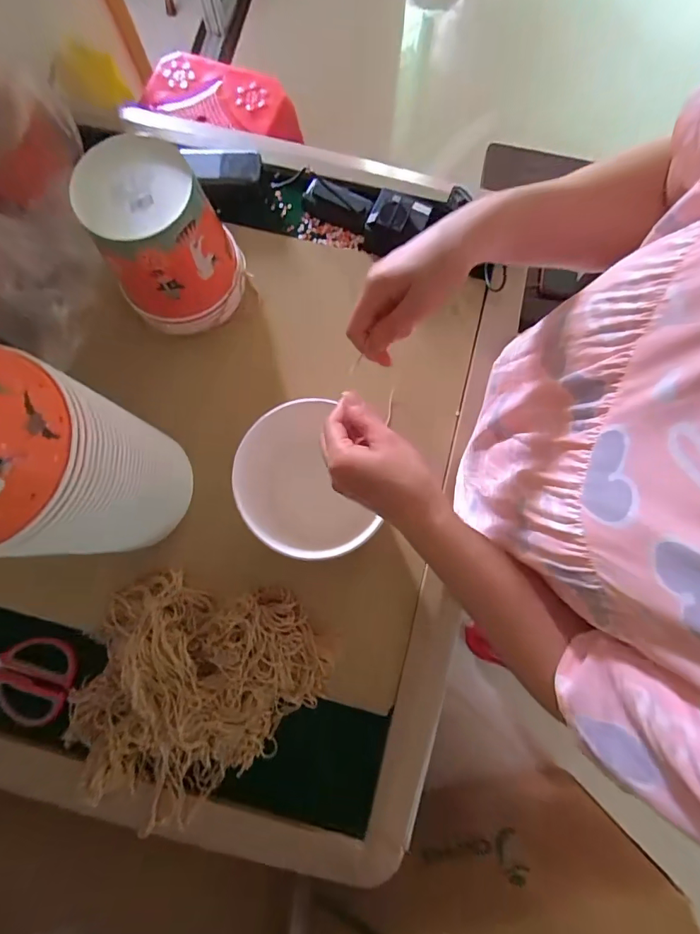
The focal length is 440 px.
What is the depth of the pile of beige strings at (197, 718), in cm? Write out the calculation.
Endpoints: (70, 695), (319, 695)
Real span ≈ 28.7 cm
Span in pixels = 319 - 70 = 249 px
Distance = focal length × real span / span in pixels = 440 × 28.7 / 249 = 50.7 cm
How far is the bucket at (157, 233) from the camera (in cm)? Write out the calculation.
Endpoints: (100, 142), (215, 327)
Real span ≈ 26.9 cm
Span in pixels = √((215 - 100)² + (327 - 142)²) = 218 px
Distance = focal length × real span / span in pixels = 440 × 26.9 / 218 = 54.3 cm
